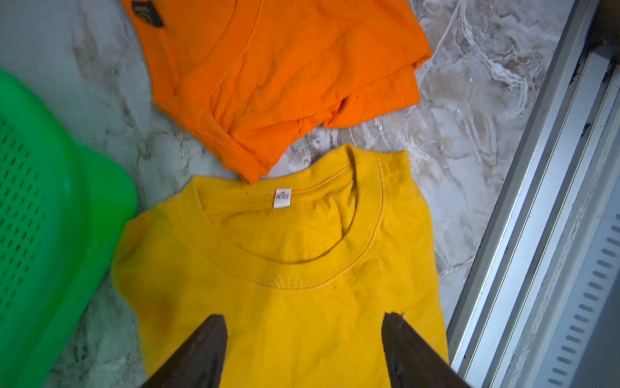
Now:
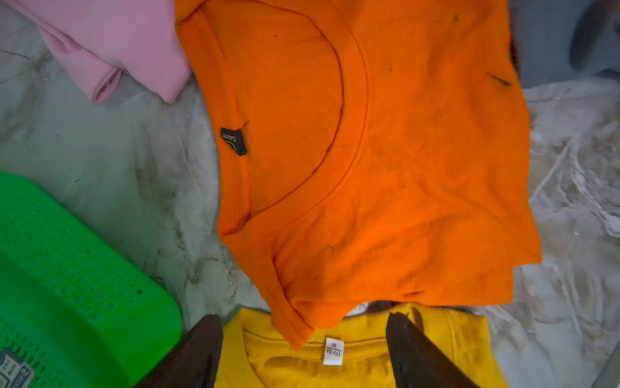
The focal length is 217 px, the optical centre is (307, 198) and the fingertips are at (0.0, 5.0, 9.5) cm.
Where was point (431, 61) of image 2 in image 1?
out of view
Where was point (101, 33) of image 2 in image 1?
out of view
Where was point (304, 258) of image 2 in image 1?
[239, 104]
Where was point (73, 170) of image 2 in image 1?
[7, 55]
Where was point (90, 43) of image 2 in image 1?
out of view
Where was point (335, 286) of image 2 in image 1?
[268, 113]
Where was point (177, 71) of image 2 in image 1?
out of view
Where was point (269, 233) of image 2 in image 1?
[204, 94]
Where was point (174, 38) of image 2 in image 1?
out of view
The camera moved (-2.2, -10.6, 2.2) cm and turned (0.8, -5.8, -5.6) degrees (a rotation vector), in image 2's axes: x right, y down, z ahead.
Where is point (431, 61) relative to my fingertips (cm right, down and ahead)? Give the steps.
Match in image 1: out of view, so can't triangulate
Estimated depth ≈ 13.9 cm
Right of the camera ≈ 8.0 cm
Down from the camera ≈ -8.3 cm
Offset = (right, down, depth) - fingertips = (8.0, -8.3, 13.9) - (0.0, 5.0, 9.5) = (8.0, -13.3, 4.4) cm
If I closed now, would that point be between the fingertips? no
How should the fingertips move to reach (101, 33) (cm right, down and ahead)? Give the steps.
Match in image 1: out of view, so can't triangulate
Estimated depth ≈ 15.2 cm
Right of the camera ≈ -14.4 cm
Down from the camera ≈ -10.9 cm
Offset = (right, down, depth) - fingertips = (-14.4, -10.9, 15.2) - (0.0, 5.0, 9.5) = (-14.4, -15.9, 5.7) cm
If I closed now, would that point be between the fingertips? no
